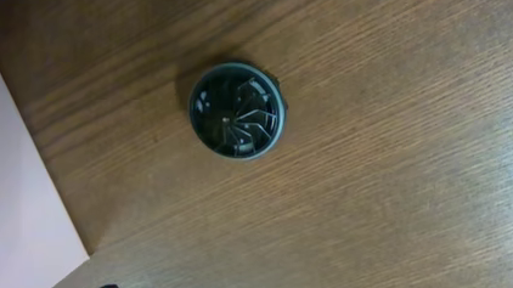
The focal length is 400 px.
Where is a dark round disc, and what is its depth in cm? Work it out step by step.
Location: (237, 109)
Edges: (193, 88), (282, 133)
Span in the image = sqrt((282 - 193)**2 + (133 - 88)**2) = 100 px
Actual span ~ 5.3 cm
Distance from the camera = focal length * actual span / span in the image = 400 * 5.3 / 100 = 21.2 cm
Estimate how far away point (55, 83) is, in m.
0.244
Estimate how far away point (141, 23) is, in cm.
22.6
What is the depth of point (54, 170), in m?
0.263
